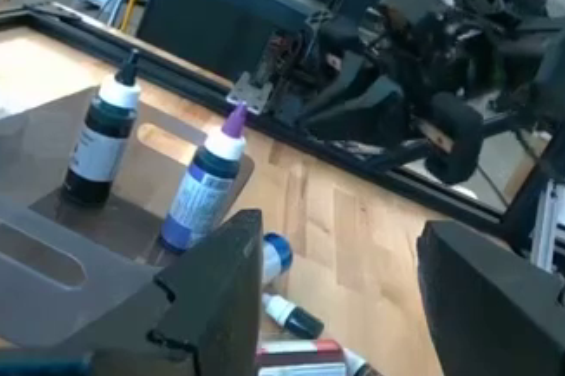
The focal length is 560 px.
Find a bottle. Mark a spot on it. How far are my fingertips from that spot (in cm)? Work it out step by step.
Where the fingertips would meet: pixel (346, 236), depth ≈ 11.0 cm
Bottle: pixel (110, 116), depth ≈ 42.2 cm
Forward = object depth - fingertip depth = 42.2 - 11.0 = 31.2 cm
Right of the fingertips ≈ -14.9 cm
Down from the fingertips ≈ -3.5 cm
Straight-line distance = √(forward² + right² + down²) = √(31.2² + (-14.9)² + (-3.5)²) = 34.8 cm
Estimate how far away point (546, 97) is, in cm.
39.6
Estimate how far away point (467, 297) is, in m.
0.084
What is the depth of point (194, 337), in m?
0.060
